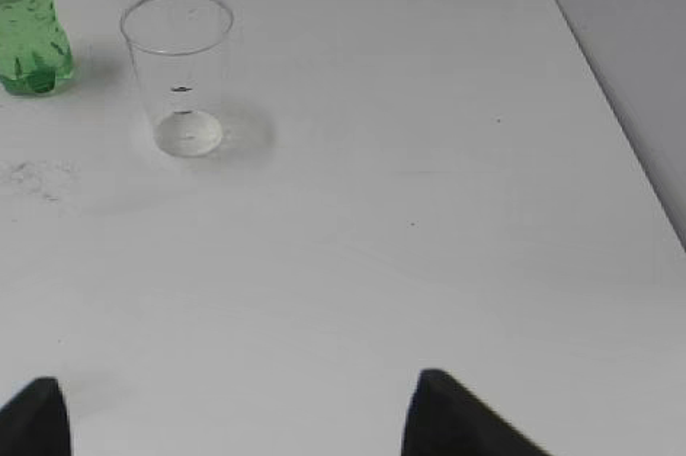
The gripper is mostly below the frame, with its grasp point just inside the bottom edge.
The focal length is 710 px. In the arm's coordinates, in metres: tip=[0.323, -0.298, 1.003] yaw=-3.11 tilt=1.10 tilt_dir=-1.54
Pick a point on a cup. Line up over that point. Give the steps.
Cup: pixel (175, 31)
Where the gripper would land: below the image
Gap right in the image: about -0.037 m
Gap up in the image: about 0.388 m
Image right, in the arm's axes = (cos(yaw), sin(yaw)) = (cos(-3.11), sin(-3.11)) = (-1.000, -0.032)
Image up, in the arm's axes = (-sin(yaw), cos(yaw)) = (0.032, -1.000)
Move = gap right * image right + gap up * image up = -0.037 * (-1.000, -0.032) + 0.388 * (0.032, -1.000) = (0.049, -0.387) m
Goal = tip + move = (0.323, -0.298) + (0.049, -0.387) = (0.372, -0.685) m
Distance to move = sqrt(0.049^2 + (-0.387)^2) = 0.390 m
Lined up before moving (within 0.02 m)? 0.390 >= 0.02, so no
